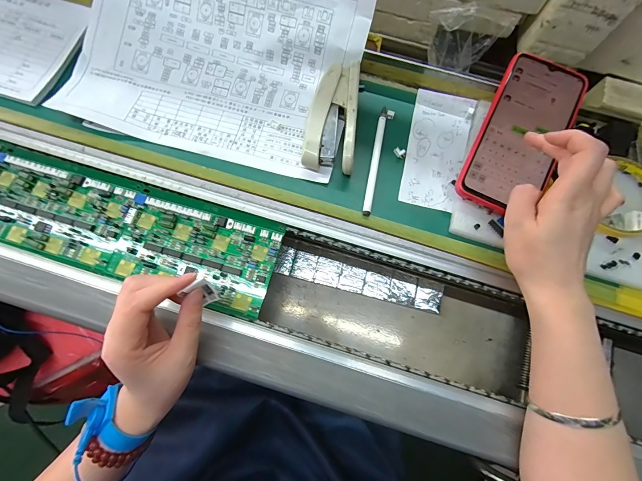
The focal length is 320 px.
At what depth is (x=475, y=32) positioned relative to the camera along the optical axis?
395 mm

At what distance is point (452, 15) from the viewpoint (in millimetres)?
389

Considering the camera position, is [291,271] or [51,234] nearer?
[51,234]

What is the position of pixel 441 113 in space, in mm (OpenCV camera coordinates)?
(134, -141, 357)

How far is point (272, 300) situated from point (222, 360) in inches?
5.13

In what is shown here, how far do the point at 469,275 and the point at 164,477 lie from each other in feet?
1.340

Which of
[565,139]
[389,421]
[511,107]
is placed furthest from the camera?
[511,107]

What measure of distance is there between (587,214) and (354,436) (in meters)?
0.359

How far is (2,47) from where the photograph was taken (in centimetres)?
35.9

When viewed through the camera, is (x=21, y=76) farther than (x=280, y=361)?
Yes

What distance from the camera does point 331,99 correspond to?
12.76 inches

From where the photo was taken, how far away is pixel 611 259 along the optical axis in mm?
300

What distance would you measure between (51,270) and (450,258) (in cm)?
38.1

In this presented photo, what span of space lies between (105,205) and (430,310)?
38.4 centimetres

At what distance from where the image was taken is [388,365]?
0.965ft

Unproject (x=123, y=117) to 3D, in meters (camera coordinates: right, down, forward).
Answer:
(-0.206, -0.128, 0.335)

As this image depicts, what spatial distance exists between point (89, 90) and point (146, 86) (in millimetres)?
59

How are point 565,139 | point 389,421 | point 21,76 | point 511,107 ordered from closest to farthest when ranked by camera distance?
point 565,139
point 389,421
point 511,107
point 21,76

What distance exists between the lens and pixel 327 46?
343 millimetres

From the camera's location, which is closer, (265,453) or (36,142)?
(36,142)

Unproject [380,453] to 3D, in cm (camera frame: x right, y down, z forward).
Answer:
(7.4, 26.7, 40.2)

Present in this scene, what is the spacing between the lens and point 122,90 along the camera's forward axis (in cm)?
34.4

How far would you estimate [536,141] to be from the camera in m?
0.275
